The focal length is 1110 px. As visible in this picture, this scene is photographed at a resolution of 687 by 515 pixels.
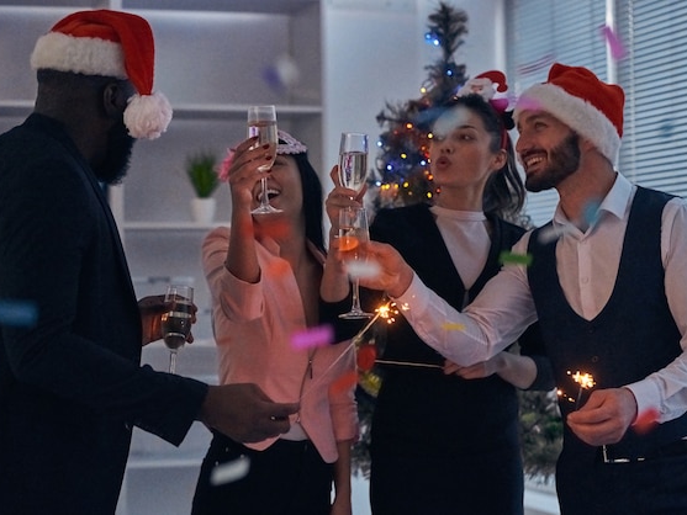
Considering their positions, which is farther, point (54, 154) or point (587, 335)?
point (587, 335)

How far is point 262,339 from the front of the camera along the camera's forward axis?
2.68 m

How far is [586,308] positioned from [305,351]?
0.68m

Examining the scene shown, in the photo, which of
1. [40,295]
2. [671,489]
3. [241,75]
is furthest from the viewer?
[241,75]

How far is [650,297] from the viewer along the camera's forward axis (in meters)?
2.40

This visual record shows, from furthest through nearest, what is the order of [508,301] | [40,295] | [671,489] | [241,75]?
[241,75]
[508,301]
[671,489]
[40,295]

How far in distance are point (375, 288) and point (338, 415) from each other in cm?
33

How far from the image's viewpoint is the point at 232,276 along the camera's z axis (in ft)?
8.36

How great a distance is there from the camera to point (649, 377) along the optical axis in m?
2.28

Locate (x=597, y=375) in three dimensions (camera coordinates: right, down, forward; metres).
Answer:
(0.56, 0.26, 2.44)

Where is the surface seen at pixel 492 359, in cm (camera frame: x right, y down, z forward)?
(38, 26, 280)

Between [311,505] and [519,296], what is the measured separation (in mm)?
723

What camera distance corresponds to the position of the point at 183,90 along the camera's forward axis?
467 cm

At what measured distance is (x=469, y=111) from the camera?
10.1 ft

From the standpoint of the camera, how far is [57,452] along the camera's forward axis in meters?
2.02

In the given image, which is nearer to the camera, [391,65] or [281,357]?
[281,357]

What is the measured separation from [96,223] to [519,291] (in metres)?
1.16

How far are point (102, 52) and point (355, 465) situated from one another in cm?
265

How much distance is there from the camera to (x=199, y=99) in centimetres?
468

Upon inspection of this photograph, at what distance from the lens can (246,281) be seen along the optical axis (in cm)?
254

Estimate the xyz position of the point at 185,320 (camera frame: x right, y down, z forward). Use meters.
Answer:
(-0.36, 0.14, 2.52)

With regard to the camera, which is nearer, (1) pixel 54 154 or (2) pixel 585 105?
(1) pixel 54 154

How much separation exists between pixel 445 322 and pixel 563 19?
2750 millimetres
